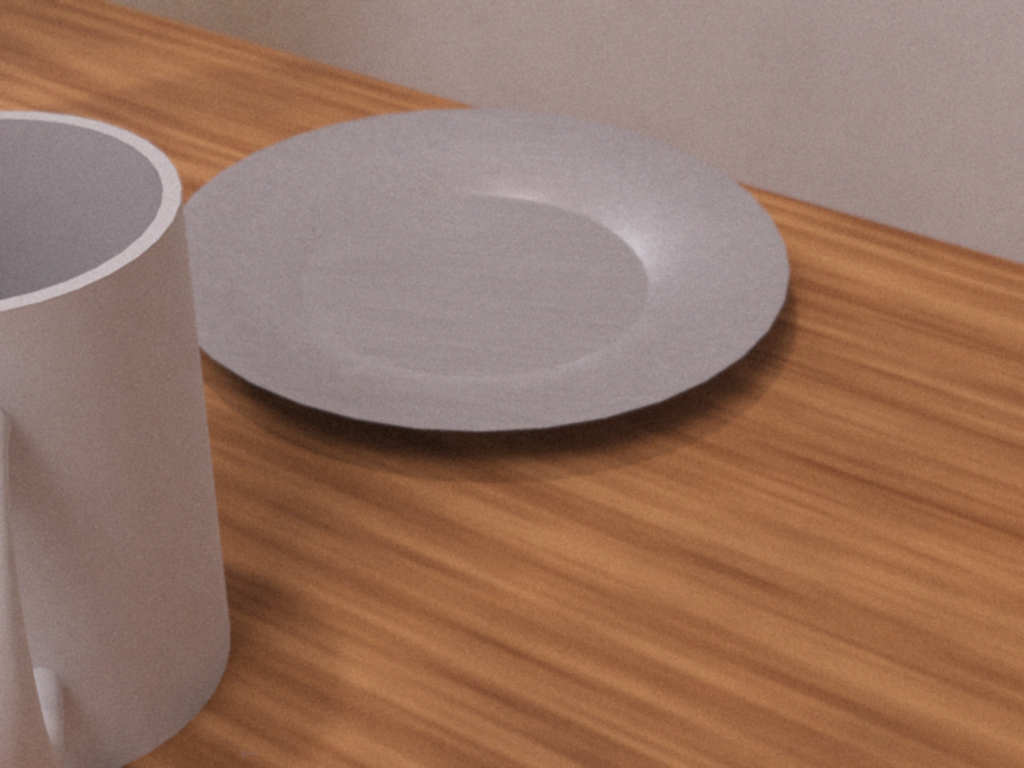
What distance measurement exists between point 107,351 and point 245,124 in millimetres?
280

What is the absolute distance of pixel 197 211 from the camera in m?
0.45

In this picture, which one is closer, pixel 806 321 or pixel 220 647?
pixel 220 647

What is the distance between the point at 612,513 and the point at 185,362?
12.3cm

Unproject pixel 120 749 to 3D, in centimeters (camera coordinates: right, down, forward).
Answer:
(-7.3, 6.8, 30.3)

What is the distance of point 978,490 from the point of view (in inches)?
14.91

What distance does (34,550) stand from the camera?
0.888ft

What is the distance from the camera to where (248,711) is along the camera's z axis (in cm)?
31.8

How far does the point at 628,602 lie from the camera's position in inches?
13.60

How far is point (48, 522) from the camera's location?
0.27m

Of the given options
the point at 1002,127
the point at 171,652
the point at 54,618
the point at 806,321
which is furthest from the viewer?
the point at 1002,127

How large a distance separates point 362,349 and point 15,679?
0.613 feet

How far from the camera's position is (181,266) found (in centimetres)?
27.5

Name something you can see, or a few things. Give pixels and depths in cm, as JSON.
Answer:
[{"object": "plate", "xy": [479, 269], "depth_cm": 44.8}]

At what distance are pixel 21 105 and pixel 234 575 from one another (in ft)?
0.82

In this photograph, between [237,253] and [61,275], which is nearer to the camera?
[61,275]

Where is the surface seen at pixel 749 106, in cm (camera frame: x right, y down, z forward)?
(8.8, -10.2, 60.2)

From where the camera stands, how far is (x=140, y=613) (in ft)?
0.95
